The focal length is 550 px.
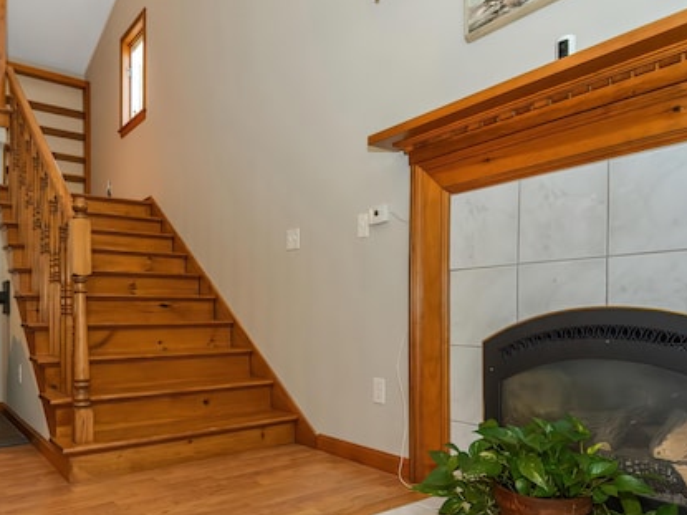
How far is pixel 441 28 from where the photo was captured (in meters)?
2.33

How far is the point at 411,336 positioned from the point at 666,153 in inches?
43.5

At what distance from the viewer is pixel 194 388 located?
2850mm

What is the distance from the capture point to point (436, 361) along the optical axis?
7.40 ft

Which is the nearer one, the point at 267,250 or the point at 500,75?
the point at 500,75

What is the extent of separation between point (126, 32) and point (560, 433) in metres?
5.62

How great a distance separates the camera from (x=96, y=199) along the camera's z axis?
14.7ft

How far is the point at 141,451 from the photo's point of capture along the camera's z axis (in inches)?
94.4

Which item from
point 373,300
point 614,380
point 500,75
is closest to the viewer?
point 614,380

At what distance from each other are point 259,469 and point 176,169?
2824 millimetres

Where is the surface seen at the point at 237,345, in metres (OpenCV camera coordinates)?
(-0.69, 0.57, 3.48)

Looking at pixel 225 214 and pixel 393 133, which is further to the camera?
pixel 225 214

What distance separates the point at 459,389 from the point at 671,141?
1105 mm

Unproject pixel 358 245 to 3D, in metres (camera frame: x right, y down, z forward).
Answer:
(0.07, -0.05, 2.66)

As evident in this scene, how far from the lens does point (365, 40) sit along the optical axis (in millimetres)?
2688

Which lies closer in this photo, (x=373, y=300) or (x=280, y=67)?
(x=373, y=300)

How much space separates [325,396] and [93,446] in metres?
1.13

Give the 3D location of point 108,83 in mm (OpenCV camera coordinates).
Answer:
(-2561, -1882, 5892)

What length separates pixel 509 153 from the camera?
6.80ft

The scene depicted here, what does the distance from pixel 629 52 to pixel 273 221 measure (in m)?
2.05

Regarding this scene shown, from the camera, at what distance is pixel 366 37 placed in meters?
2.68

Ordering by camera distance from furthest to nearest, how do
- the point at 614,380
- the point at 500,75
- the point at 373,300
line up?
1. the point at 373,300
2. the point at 500,75
3. the point at 614,380

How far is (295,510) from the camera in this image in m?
1.95
